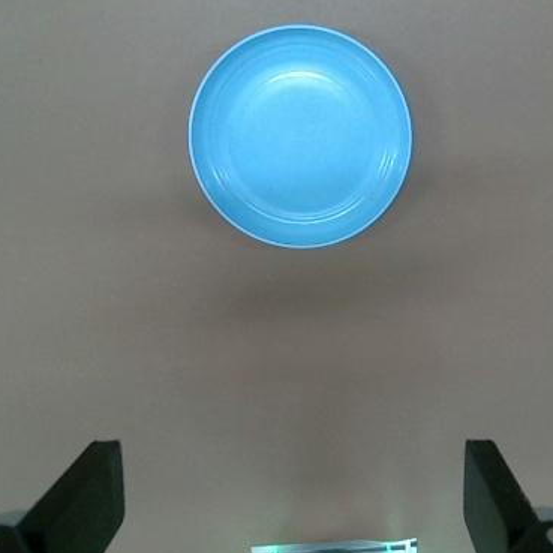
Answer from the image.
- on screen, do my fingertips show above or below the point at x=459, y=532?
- above
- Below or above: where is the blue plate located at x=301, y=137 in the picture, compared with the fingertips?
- above
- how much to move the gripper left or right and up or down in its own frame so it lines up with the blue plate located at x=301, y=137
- left by 1.7 centimeters, then up by 11.7 centimeters
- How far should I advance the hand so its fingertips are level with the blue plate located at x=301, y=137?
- 37.8 centimeters
